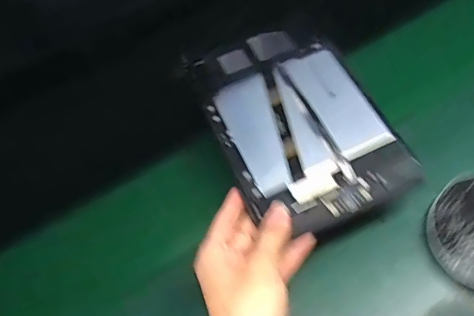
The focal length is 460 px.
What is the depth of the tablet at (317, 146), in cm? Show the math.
Edges: (259, 33), (345, 222)
Actual size ≈ 20.0 cm
Apparent size = √((345 − 259)² + (222 − 33)²) = 208 px
Depth = focal length × actual size ÷ apparent size = 460 × 20.0 ÷ 208 = 44.2 cm
